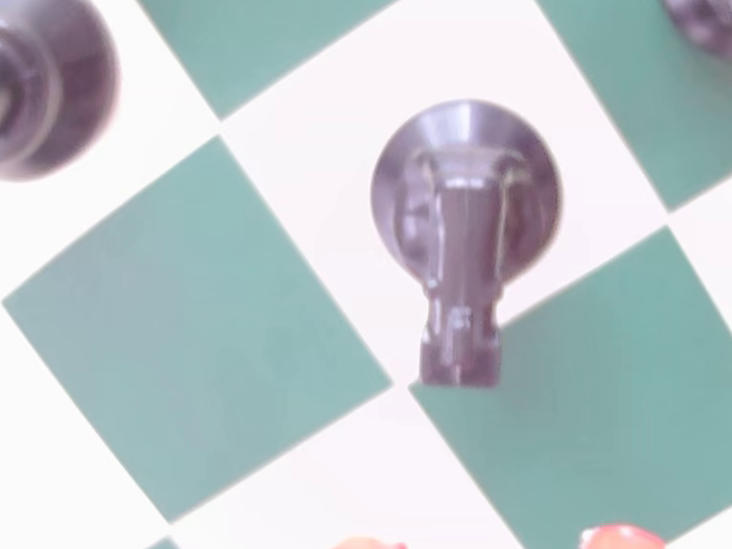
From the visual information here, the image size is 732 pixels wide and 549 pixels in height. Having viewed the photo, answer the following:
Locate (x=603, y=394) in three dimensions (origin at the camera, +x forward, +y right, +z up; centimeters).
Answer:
(14.1, 2.9, -1.5)

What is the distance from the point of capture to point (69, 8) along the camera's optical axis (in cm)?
12.7

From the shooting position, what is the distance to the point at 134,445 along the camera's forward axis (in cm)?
14.8

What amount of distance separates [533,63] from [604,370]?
3.8 centimetres

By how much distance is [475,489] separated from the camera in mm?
146

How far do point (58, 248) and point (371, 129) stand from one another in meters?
0.041

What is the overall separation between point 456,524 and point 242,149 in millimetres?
54

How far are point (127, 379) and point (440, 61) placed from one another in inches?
2.16

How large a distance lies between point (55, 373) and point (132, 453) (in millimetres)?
14

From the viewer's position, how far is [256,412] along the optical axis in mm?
145

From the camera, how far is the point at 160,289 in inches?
5.55

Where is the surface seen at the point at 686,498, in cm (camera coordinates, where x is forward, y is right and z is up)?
(14.4, 4.0, -2.8)

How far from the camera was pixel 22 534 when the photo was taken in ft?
0.505

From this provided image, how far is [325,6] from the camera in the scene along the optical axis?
0.423 ft

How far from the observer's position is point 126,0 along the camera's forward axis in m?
0.130

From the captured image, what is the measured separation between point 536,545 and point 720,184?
0.052 meters

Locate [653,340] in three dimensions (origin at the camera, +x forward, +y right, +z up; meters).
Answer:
(0.138, 0.034, -0.008)

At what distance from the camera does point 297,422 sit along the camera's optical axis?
145 millimetres
